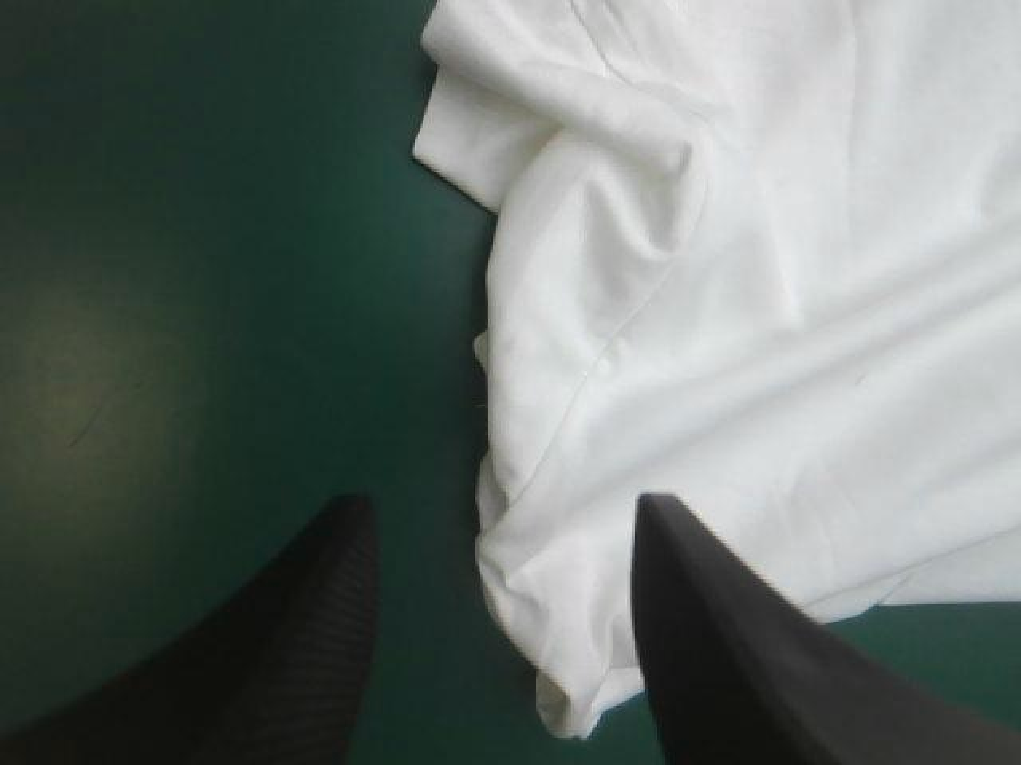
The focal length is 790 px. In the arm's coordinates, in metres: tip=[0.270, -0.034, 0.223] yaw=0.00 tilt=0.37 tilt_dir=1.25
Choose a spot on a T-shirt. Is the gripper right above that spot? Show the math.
T-shirt: pixel (717, 321)
Spot straight below the gripper: (458, 433)
Gap right in the picture ≈ 0.083 m
Gap up in the picture ≈ 0.034 m
Picture right, in the arm's axes = (cos(yaw), sin(yaw)) = (cos(0.00), sin(0.00)) = (1.000, 0.000)
Picture up, in the arm's axes = (-sin(yaw), cos(yaw)) = (0.000, 1.000)
Move = gap right × picture right + gap up × picture up = 0.083 × (1.000, 0.000) + 0.034 × (0.000, 1.000) = (0.083, 0.034) m
Target = tip + move = (0.270, -0.034) + (0.083, 0.034) = (0.353, 0.000) m
Distance to move = √(0.083² + 0.034²) = 0.090 m
Lined up (within 0.02 m)? 0.090 ≥ 0.02, so no
